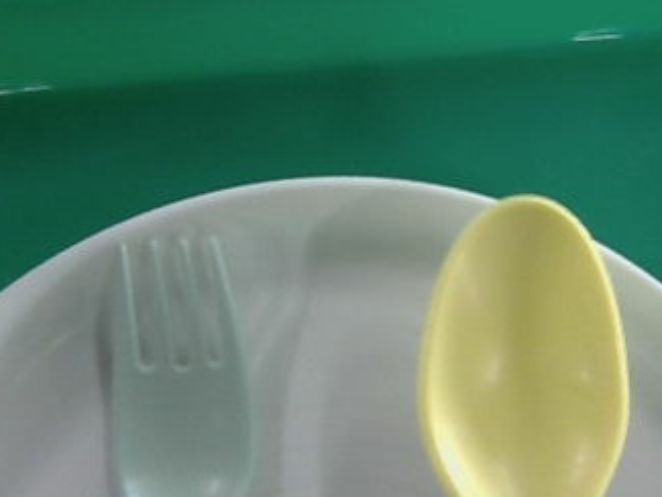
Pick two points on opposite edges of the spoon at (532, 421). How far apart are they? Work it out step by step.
Real size ≈ 3.3 cm
Edges: (420, 421), (626, 421)
Size in the image = 626 - 420 = 206 px
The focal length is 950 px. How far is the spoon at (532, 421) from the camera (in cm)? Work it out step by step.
Depth = focal length · real size / size in the image = 950 · 3.3 / 206 = 15.2 cm
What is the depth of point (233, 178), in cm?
18.8
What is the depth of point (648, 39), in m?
0.20
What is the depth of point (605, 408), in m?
0.15
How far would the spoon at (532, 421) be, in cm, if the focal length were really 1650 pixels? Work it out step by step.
Depth = focal length · real size / size in the image = 1650 · 3.3 / 206 = 26.4 cm
